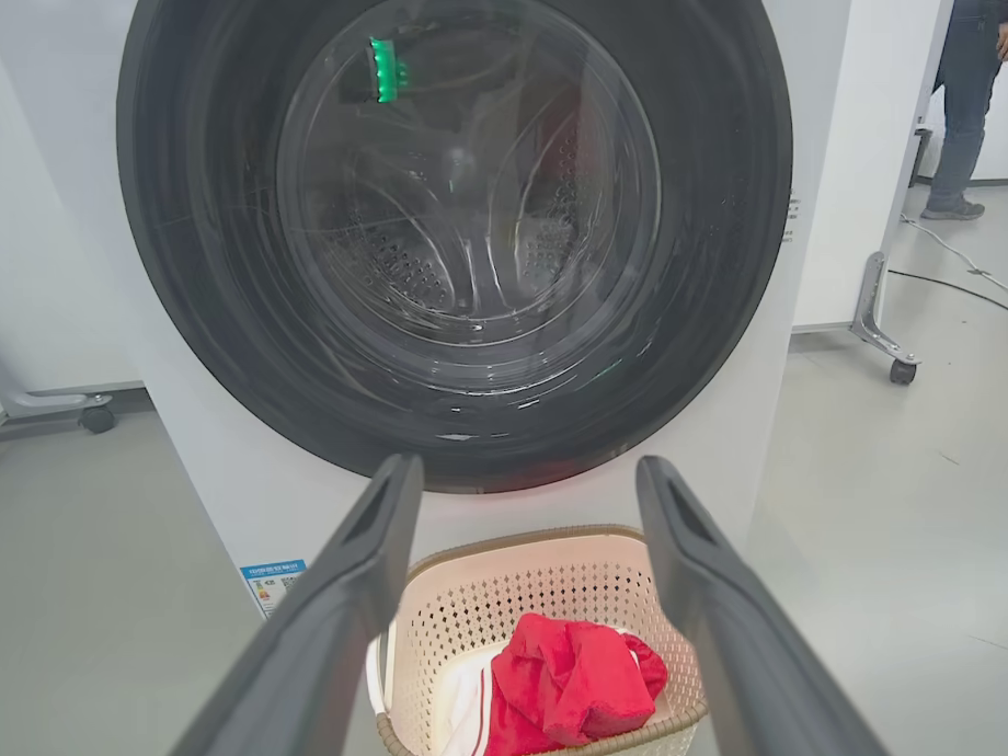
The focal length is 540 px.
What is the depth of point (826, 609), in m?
0.623
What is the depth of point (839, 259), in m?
1.110
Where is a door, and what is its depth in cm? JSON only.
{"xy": [451, 239], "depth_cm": 45.9}
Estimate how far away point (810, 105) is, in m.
0.405
